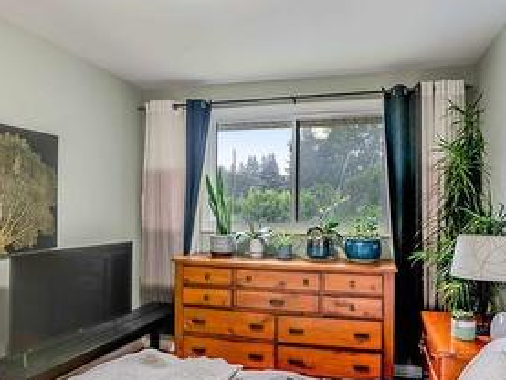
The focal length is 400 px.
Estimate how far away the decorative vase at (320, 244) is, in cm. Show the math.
Endpoints: (319, 226), (319, 260)
Real size ≈ 26.9 cm
Size in pixels = 260 − 226 = 34 px
Distance = focal length × real size / size in pixels = 400 × 26.9 / 34 = 316.5 cm
